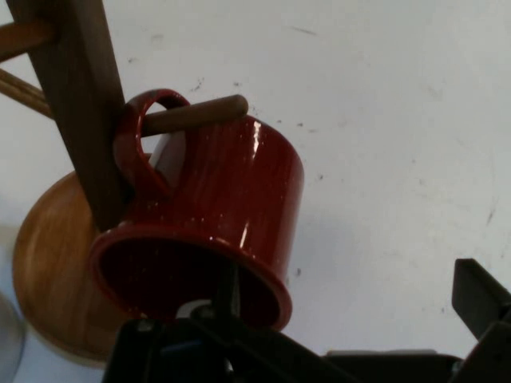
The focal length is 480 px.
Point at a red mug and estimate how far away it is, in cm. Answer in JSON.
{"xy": [217, 187], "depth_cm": 21.8}
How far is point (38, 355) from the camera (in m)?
0.30
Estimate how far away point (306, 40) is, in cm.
47.4
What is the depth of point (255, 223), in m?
0.21
